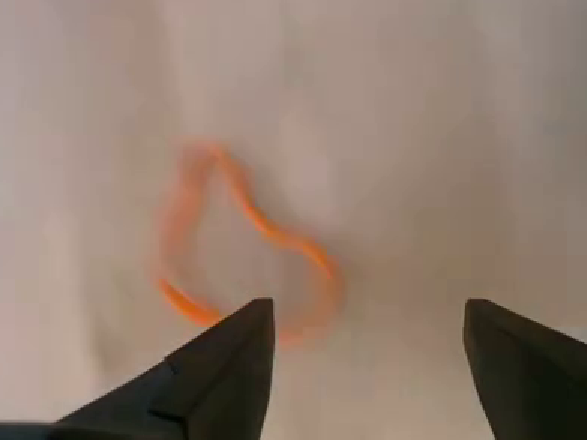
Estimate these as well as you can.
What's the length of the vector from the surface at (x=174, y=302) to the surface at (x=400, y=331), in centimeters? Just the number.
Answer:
7.2
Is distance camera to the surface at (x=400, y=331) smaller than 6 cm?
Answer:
no
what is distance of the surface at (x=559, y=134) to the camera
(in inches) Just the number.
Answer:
4.9
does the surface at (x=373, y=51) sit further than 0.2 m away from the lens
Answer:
no
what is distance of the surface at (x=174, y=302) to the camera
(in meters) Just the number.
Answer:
0.159
